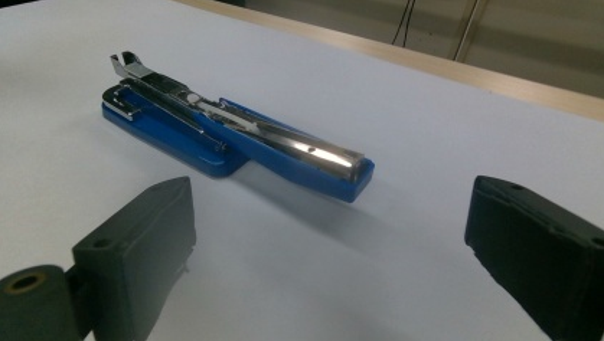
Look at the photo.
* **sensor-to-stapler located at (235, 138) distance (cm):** 18.3
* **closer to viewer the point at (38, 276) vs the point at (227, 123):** point at (38, 276)
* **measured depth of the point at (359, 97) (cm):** 27.4
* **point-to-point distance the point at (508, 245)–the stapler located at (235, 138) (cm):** 14.4
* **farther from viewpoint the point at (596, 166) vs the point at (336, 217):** point at (596, 166)
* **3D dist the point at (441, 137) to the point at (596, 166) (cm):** 10.1
